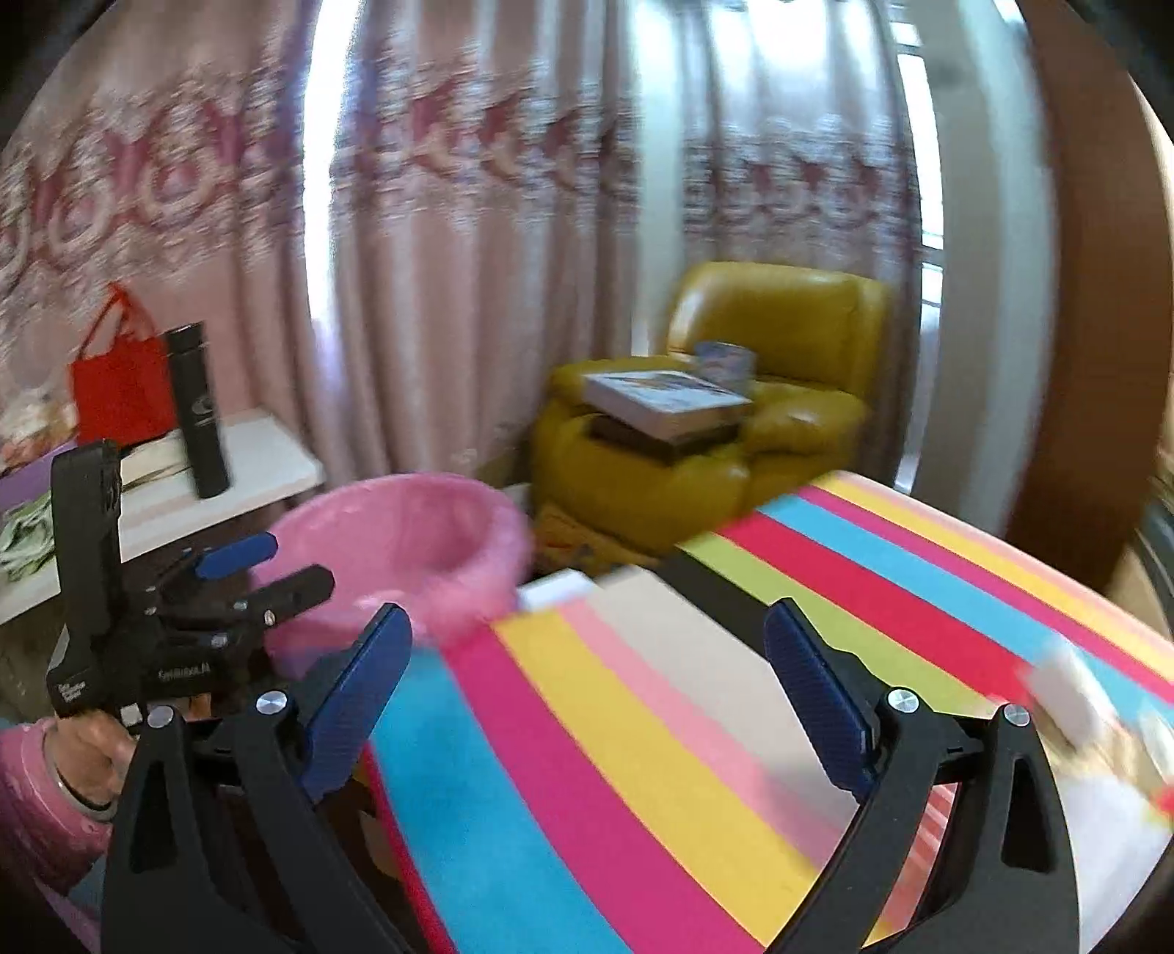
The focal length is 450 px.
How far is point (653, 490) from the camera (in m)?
1.085
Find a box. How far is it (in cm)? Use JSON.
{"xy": [666, 405], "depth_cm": 110.3}
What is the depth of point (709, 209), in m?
1.687
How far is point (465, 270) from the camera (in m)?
1.127
